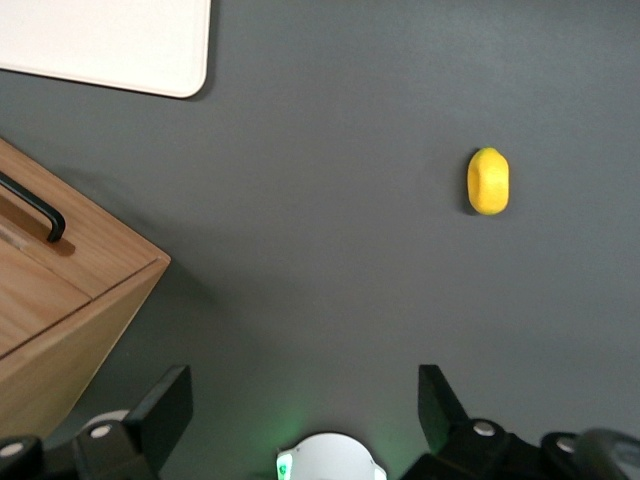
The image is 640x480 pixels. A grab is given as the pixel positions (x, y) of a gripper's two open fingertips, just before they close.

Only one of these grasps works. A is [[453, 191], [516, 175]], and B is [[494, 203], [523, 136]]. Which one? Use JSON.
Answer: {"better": "A", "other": "finger_hits_object"}

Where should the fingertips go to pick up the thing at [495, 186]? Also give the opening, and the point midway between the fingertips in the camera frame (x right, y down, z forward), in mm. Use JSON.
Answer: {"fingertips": [[453, 184], [515, 176]], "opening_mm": 80, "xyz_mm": [207, -78, 498]}

